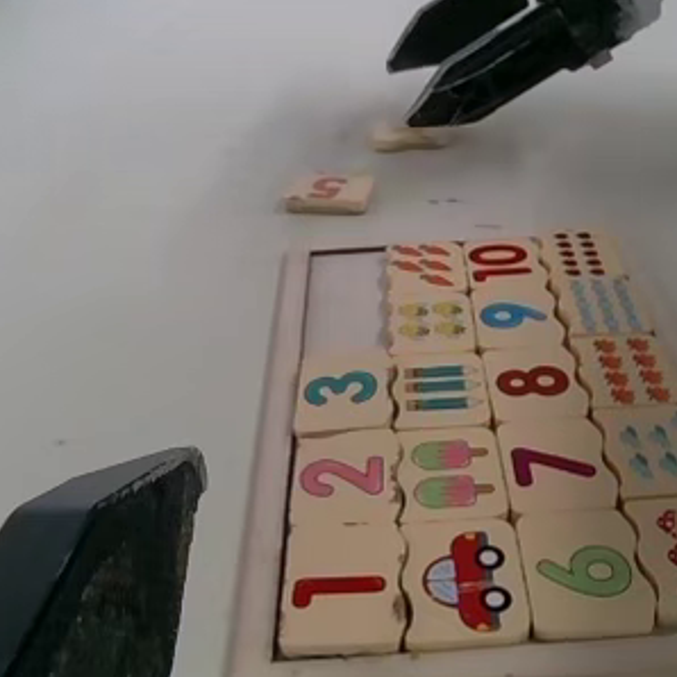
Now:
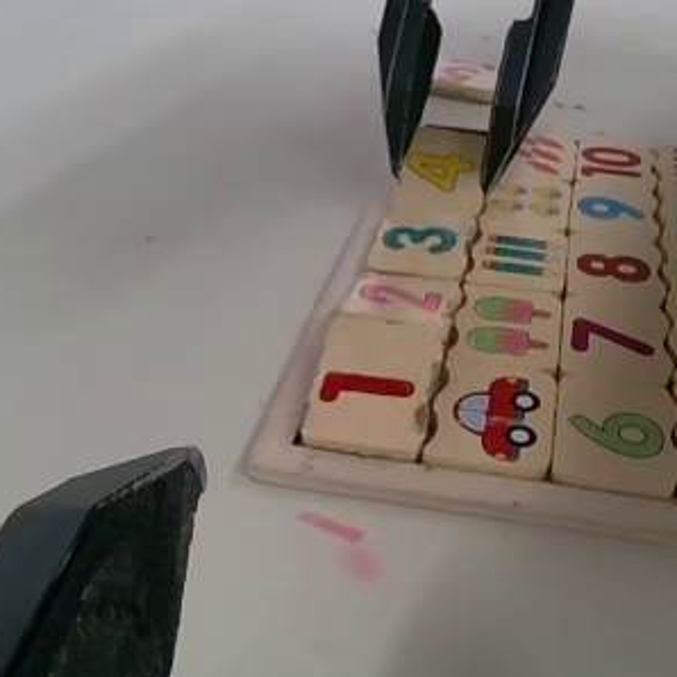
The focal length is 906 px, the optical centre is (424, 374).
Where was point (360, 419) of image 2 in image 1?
[334, 616]
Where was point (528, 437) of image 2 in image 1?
[502, 598]
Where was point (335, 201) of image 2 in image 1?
[241, 359]
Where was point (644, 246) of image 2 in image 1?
[554, 351]
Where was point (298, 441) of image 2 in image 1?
[278, 656]
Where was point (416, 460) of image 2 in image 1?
[400, 649]
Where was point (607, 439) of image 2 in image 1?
[578, 582]
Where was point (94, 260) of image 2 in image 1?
[7, 483]
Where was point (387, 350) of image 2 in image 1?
[342, 531]
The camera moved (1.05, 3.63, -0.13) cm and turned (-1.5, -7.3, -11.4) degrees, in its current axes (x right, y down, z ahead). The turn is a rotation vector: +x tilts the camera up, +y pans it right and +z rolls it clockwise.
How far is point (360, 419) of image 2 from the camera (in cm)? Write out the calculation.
Match in image 1: (334, 616)
Lens distortion: small
Corrected for the turn = (334, 616) rotated by (1.5, 7.3, 11.4) degrees = (406, 578)
Shift in y = 578 - 419 = 159 px
Pixels from centre = 578 - 374 = 204 px
Depth = (focal length * move down - pixels from centre * move ahead) / shift = (906 * 3.63 - 204 * (-0.13)) / 159 = (3288.78 - (-26.52)) / 159 = 3315.3 / 159 = 20.9 cm
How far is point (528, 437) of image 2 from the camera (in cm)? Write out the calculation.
Match in image 1: (502, 598)
Lens distortion: small
Corrected for the turn = (502, 598) rotated by (1.5, 7.3, 11.4) degrees = (574, 599)
Shift in y = 599 - 437 = 162 px
Pixels from centre = 599 - 374 = 225 px
Depth = (focal length * move down - pixels from centre * move ahead) / shift = (906 * 3.63 - 225 * (-0.13)) / 162 = (3288.78 - (-29.25)) / 162 = 3318.03 / 162 = 20.5 cm
